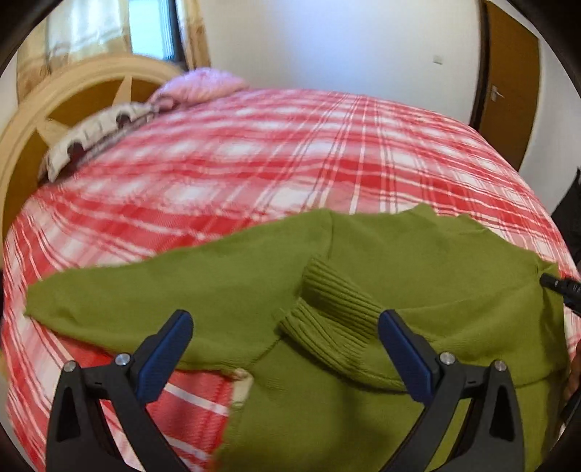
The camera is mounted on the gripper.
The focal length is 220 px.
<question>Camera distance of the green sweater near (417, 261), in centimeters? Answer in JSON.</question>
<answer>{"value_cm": 20.1}</answer>
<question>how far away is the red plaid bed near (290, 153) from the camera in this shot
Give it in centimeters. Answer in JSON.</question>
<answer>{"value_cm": 39.3}</answer>
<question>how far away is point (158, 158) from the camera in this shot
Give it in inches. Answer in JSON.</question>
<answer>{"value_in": 17.5}</answer>
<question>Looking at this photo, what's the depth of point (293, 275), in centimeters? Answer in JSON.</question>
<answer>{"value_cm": 19.6}</answer>
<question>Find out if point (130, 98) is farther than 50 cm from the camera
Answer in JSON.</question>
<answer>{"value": true}</answer>
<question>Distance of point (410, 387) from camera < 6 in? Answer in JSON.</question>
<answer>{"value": true}</answer>
